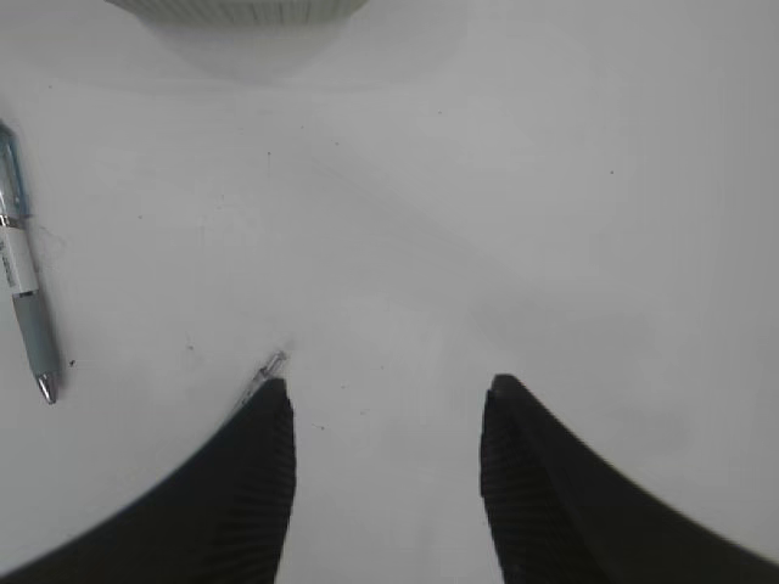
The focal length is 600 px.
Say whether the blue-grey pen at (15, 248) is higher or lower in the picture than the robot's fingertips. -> higher
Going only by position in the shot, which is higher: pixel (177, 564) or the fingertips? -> the fingertips
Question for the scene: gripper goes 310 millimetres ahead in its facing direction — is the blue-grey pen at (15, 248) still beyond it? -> no
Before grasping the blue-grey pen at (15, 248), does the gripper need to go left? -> yes
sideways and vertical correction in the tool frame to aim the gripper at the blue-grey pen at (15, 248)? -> left 171 millimetres and down 35 millimetres
